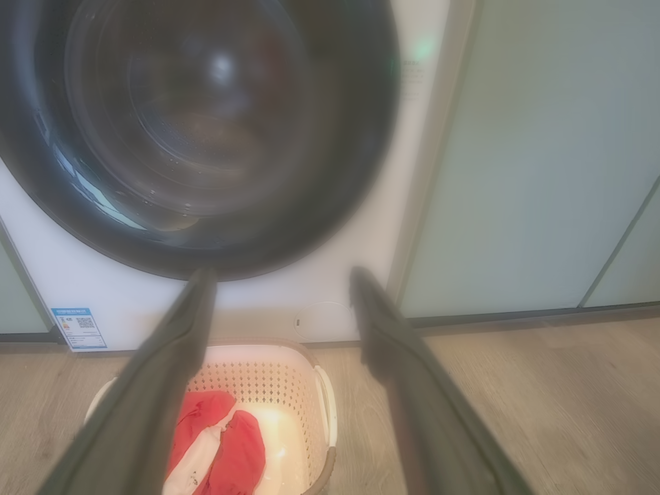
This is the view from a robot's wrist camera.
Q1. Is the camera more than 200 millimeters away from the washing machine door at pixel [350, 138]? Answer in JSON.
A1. {"value": true}

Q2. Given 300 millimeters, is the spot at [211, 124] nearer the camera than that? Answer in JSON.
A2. {"value": false}

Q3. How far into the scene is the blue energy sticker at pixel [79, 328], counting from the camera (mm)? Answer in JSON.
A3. {"value_mm": 573}

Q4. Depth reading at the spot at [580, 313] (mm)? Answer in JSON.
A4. {"value_mm": 791}

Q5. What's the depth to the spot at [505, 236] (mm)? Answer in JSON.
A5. {"value_mm": 610}

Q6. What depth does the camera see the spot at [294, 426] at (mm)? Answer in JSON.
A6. {"value_mm": 557}

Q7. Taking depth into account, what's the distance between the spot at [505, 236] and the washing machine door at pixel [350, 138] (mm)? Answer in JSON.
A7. {"value_mm": 355}

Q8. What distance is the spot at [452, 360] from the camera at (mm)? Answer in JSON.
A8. {"value_mm": 728}

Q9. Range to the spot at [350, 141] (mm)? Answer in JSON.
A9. {"value_mm": 418}

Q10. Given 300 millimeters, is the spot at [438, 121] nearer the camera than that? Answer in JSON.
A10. {"value": false}

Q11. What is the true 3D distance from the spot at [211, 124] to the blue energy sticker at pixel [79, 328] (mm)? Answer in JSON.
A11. {"value_mm": 456}

